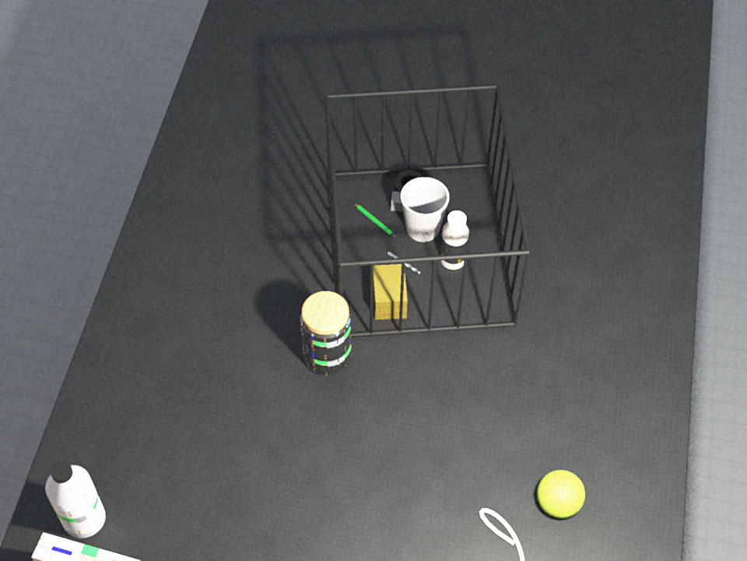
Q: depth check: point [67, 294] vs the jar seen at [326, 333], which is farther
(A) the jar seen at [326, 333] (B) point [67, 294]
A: B
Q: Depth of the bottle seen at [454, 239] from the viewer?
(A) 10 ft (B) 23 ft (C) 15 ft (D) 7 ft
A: D
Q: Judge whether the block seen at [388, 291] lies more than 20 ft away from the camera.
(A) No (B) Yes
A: A
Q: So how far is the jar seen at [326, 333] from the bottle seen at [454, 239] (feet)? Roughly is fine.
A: 1 ft
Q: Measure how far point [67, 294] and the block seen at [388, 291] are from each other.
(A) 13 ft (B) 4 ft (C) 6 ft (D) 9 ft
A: B
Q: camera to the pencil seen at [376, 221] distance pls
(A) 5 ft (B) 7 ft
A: B
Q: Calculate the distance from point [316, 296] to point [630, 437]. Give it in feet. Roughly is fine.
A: 2 ft
